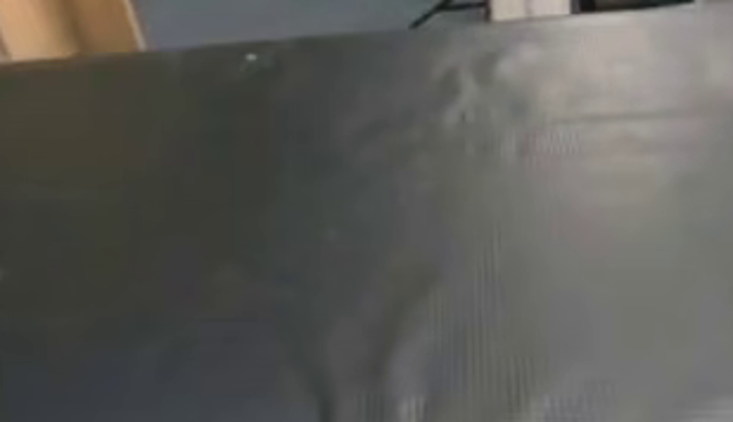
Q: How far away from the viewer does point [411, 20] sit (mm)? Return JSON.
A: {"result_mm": 2505}
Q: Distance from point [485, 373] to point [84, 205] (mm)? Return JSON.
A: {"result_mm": 230}
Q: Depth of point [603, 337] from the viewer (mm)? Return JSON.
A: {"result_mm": 269}
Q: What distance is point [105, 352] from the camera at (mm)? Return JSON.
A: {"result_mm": 301}
